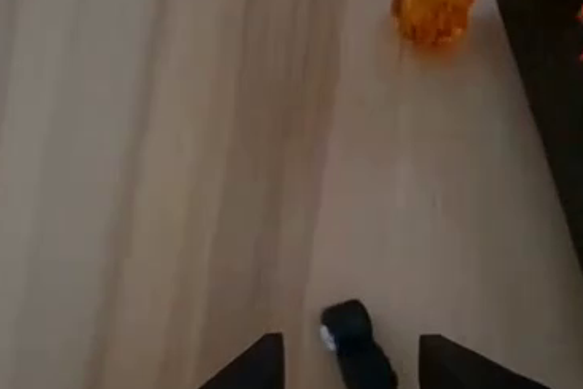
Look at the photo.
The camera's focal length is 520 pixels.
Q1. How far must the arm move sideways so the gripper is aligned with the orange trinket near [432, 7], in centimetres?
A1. 2.1 centimetres right

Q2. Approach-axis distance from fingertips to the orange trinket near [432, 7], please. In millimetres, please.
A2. Approx. 61 millimetres

